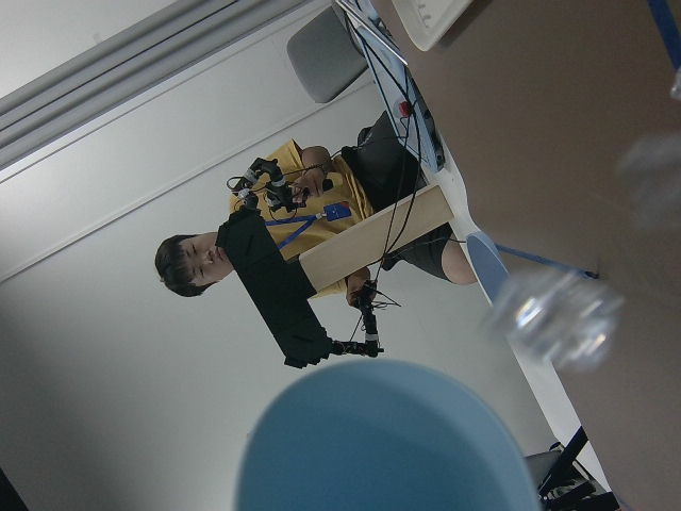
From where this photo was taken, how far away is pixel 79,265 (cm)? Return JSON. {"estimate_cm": 247.3}
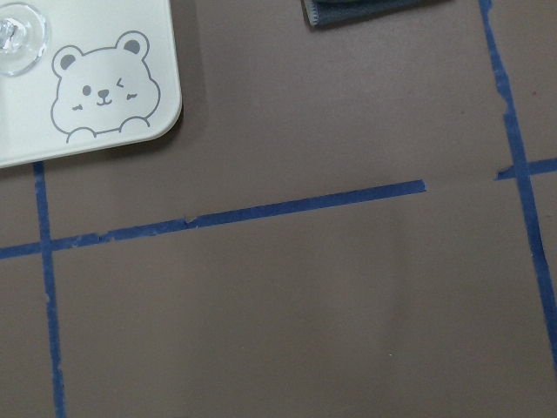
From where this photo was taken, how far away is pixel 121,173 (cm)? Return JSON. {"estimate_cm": 34.8}
